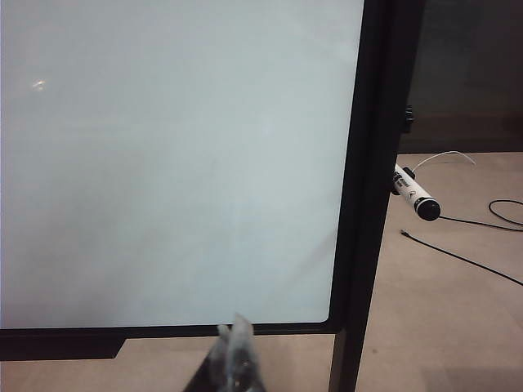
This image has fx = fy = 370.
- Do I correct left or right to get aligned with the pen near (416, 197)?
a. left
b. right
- b. right
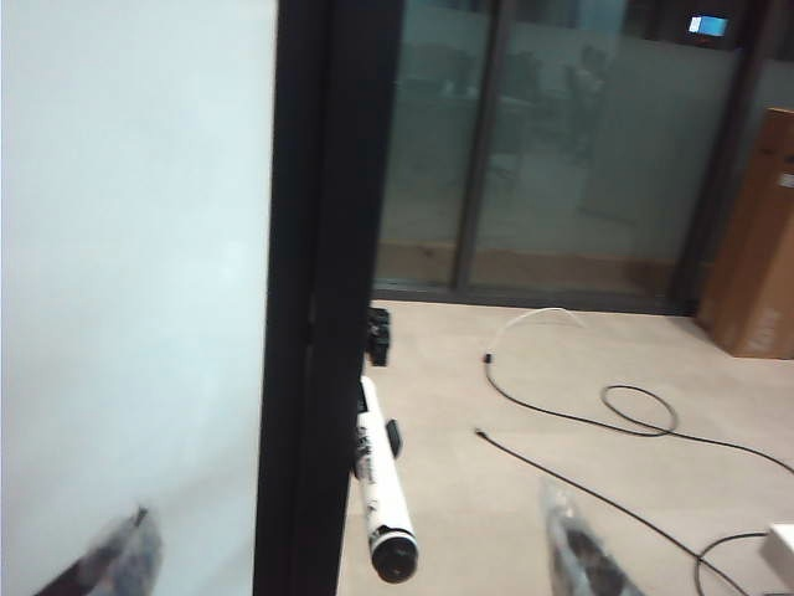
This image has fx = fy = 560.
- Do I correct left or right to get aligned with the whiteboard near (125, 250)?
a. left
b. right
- a. left
